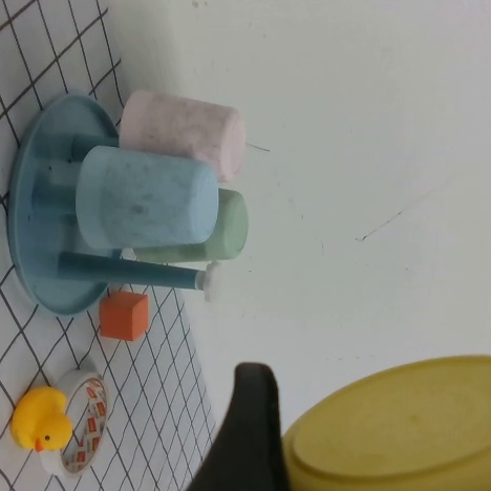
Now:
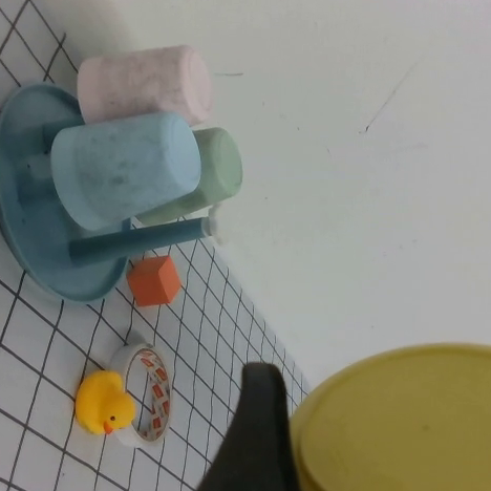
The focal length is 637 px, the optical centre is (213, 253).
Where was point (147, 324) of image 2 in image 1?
[103, 355]
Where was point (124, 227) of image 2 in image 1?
[114, 255]
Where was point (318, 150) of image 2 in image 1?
[313, 243]
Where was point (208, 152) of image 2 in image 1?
[223, 211]
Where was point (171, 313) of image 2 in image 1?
[127, 351]
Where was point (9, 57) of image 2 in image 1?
[67, 63]
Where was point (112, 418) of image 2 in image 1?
[47, 437]
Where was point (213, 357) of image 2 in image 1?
[150, 408]
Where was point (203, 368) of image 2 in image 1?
[137, 416]
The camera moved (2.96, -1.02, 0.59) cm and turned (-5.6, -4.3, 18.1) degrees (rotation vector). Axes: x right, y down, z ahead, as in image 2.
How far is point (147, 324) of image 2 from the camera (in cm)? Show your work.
In image 1: (103, 355)
Lens distortion: small
Without the rotation = (103, 355) rotated by (5.6, 4.3, -18.1) degrees = (179, 313)
Disparity in x = 179 − 147 = 32 px
Pixels from centre = 179 − 213 = -34 px
Depth = (focal length × move right − pixels from centre × move ahead) ÷ disparity = (637 × 2.96 − (-34) × 0.59) ÷ 32 = (1885.52 − (-20.06)) ÷ 32 = 1905.58 ÷ 32 = 59.5 cm
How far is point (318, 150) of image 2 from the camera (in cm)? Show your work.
In image 1: (313, 243)
Lens distortion: small
Without the rotation = (313, 243) rotated by (5.6, 4.3, -18.1) degrees = (345, 142)
Disparity in x = 345 − 318 = 27 px
Pixels from centre = 345 − 213 = 132 px
Depth = (focal length × move right − pixels from centre × move ahead) ÷ disparity = (637 × 2.96 − 132 × 0.59) ÷ 27 = (1885.52 − 77.88) ÷ 27 = 1807.64 ÷ 27 = 66.9 cm
